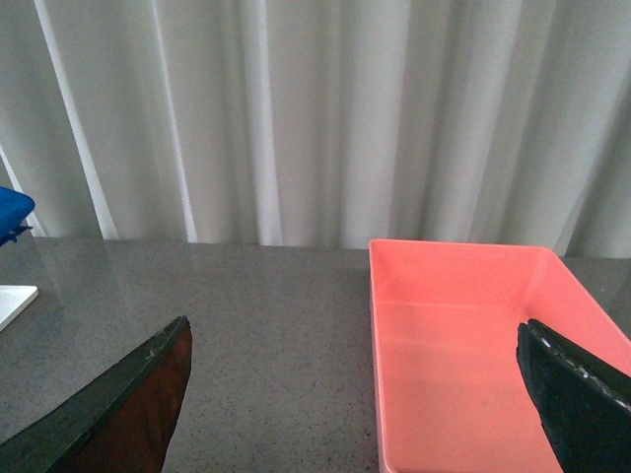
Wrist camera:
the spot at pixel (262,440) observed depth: 15.3 inches.
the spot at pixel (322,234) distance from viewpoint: 29.3 inches.
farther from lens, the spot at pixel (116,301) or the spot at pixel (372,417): The spot at pixel (116,301).
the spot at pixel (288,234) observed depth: 28.2 inches.
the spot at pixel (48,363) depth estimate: 18.8 inches.
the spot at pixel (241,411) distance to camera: 16.5 inches.
